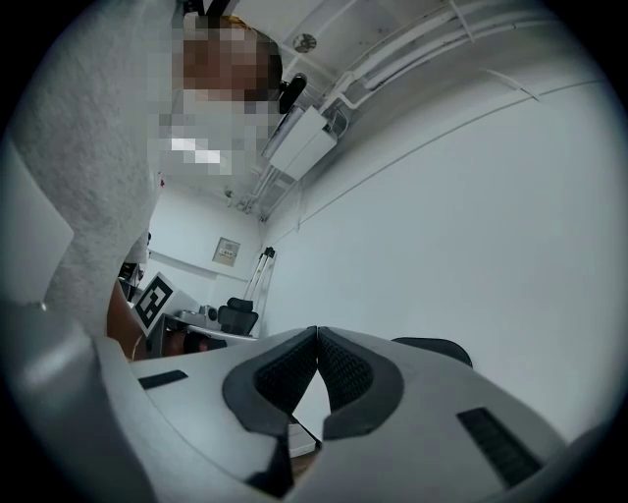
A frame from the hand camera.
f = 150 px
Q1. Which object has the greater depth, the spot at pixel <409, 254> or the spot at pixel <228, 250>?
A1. spot at pixel <228, 250>

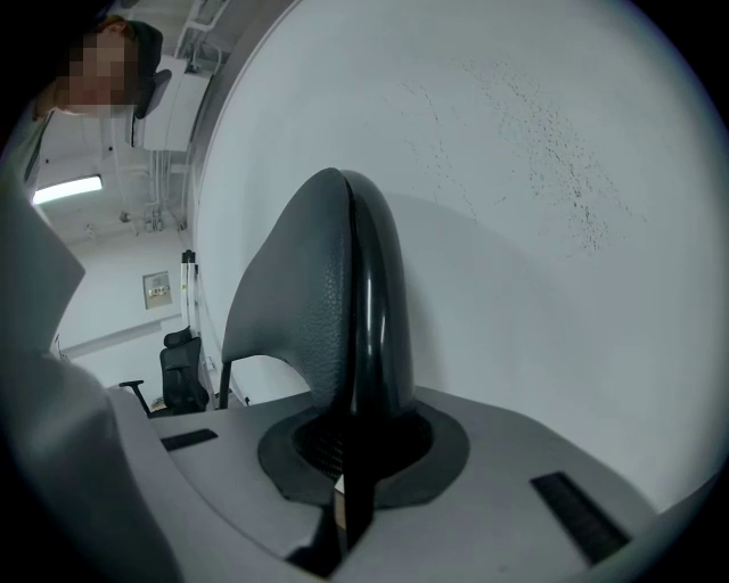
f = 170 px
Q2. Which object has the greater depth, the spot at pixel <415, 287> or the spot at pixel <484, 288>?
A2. spot at pixel <415, 287>

